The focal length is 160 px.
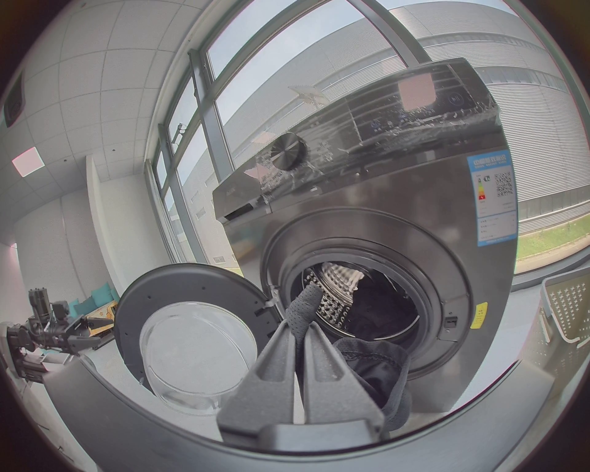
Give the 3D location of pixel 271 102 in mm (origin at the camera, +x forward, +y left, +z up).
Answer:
(932, 175, 961)

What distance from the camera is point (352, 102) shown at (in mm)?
164

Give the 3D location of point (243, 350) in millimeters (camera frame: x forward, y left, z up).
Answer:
(322, 125, -275)

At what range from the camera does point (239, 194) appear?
328 mm

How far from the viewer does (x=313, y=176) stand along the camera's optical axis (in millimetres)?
223

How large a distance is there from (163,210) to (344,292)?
3.744 meters

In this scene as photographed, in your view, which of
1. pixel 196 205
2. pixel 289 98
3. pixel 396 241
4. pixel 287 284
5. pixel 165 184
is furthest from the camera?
pixel 165 184

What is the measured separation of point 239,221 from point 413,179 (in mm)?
349

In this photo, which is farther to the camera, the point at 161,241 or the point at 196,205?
the point at 161,241

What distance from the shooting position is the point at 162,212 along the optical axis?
2.701 m

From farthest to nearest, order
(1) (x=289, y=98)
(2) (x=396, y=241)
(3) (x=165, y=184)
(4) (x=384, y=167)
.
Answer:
(3) (x=165, y=184) → (1) (x=289, y=98) → (2) (x=396, y=241) → (4) (x=384, y=167)

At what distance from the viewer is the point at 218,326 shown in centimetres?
31.2

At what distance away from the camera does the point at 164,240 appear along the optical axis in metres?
2.769

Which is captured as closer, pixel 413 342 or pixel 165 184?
pixel 413 342

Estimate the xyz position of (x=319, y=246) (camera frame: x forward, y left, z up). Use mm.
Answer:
(281, -42, -19)

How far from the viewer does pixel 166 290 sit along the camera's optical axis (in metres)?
0.276

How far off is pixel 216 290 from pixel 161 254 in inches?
140.74

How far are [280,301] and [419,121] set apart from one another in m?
0.443

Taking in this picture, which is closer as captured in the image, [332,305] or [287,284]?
[287,284]

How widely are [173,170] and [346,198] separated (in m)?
2.951

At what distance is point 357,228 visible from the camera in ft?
0.754

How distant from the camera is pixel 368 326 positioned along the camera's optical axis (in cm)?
40.4

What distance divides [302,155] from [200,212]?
7.209 ft
